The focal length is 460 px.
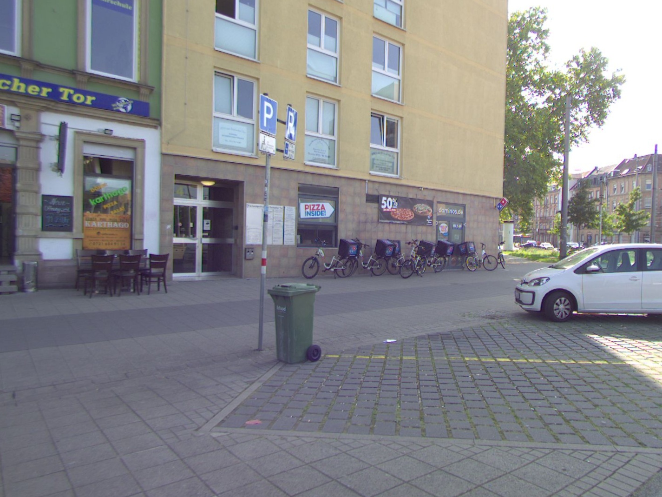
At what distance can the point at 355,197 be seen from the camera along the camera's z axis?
1616 cm

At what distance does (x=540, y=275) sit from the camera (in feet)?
28.6

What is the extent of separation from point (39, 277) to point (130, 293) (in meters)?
2.12

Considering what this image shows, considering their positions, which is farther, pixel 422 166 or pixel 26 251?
pixel 422 166

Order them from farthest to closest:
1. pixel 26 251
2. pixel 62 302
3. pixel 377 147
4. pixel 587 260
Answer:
pixel 377 147 > pixel 26 251 > pixel 62 302 > pixel 587 260

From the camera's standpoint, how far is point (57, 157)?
1004 centimetres

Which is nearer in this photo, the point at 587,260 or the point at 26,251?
the point at 587,260

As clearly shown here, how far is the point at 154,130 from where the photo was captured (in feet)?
40.3

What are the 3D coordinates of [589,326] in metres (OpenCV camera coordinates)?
(4.54, 1.31, 7.73)

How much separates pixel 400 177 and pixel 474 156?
4.62 meters

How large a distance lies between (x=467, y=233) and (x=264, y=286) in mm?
11030

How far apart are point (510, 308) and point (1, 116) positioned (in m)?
11.6

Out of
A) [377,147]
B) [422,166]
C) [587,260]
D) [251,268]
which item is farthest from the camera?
[422,166]

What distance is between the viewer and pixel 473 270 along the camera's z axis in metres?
18.7

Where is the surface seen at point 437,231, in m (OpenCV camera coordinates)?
(4.44, -0.70, 18.80)

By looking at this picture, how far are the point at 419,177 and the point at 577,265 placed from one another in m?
9.92

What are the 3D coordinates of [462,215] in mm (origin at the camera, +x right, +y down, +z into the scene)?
(5733, -1371, 19651)

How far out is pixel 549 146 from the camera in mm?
34423

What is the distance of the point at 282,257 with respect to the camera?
14.5m

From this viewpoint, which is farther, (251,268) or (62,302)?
(251,268)

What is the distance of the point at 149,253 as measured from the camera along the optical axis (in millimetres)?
10469

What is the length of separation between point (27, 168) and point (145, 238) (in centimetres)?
285

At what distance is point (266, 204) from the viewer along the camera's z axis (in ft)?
46.2
